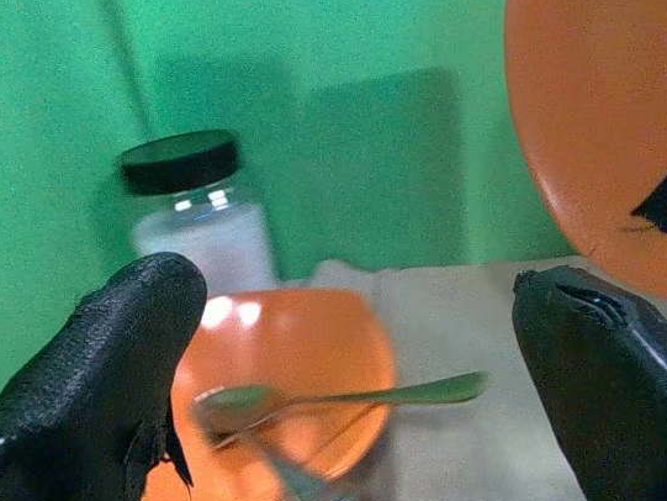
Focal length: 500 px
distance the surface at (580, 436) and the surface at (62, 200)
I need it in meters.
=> Around 0.405 m.
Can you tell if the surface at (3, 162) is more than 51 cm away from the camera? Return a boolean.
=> False
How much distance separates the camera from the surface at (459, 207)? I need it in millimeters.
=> Around 455 mm.
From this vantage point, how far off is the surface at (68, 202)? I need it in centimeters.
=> Around 39.5 cm.
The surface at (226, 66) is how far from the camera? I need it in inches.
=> Around 17.2 in.
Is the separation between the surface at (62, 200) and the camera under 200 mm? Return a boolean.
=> False
